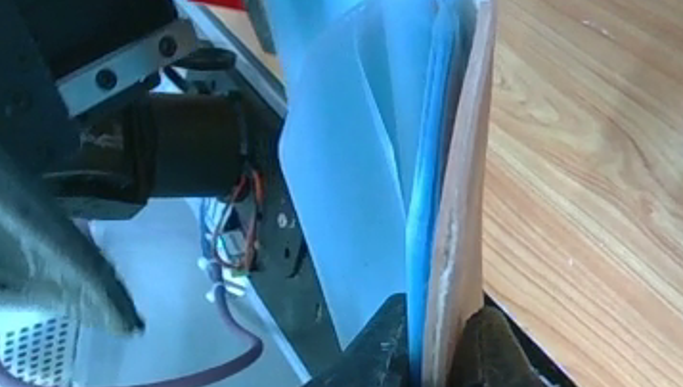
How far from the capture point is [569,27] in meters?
0.292

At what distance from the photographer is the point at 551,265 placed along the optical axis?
11.89 inches

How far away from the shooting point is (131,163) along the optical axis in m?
0.464

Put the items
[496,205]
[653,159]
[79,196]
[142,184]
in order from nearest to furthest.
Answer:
[653,159] < [496,205] < [79,196] < [142,184]

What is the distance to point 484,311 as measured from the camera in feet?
0.424

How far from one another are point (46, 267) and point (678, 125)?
19.1cm

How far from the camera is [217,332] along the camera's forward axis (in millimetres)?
593

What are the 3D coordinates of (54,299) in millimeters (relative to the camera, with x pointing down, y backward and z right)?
(19, -155, -50)

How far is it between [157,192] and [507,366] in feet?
1.336

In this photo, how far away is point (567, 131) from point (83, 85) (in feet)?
0.538

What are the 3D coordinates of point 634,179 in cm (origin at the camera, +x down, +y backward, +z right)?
(-0.5, -26.7, 9.9)

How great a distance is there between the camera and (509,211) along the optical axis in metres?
0.323

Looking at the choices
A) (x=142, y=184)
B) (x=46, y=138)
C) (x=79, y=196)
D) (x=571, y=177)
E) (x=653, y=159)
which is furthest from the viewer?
(x=142, y=184)

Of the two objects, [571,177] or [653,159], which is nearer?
[653,159]

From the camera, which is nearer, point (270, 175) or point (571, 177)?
point (571, 177)

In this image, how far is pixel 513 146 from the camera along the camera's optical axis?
32.0cm

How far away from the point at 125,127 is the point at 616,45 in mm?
282

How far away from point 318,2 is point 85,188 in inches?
11.58

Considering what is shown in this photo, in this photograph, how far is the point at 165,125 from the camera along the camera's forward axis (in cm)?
48.3

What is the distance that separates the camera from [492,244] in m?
0.332

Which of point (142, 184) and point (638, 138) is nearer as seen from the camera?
point (638, 138)

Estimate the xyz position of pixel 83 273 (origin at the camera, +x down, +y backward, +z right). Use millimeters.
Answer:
(13, -141, -41)
